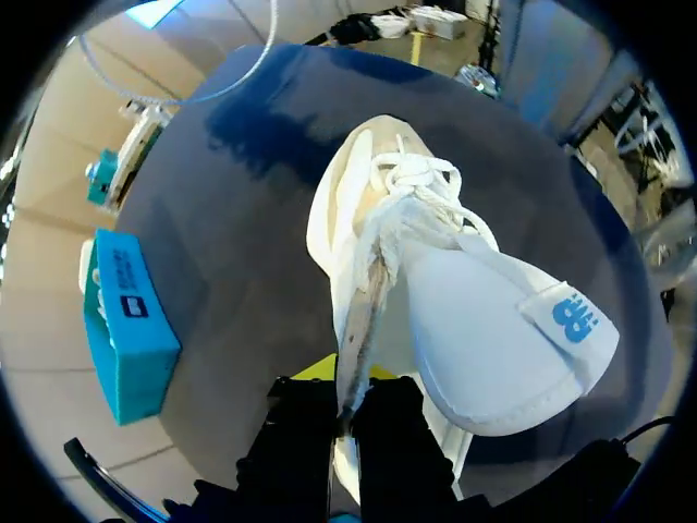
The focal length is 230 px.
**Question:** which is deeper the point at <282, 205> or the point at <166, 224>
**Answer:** the point at <166, 224>

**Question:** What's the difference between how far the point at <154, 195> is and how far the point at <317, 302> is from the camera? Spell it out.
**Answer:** sixteen centimetres

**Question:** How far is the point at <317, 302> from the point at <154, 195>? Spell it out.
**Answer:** fifty-five centimetres

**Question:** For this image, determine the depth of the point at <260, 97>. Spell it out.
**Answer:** thirty-five centimetres

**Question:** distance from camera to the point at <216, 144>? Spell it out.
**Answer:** thirty-six centimetres

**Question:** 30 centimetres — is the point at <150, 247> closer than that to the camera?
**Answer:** no

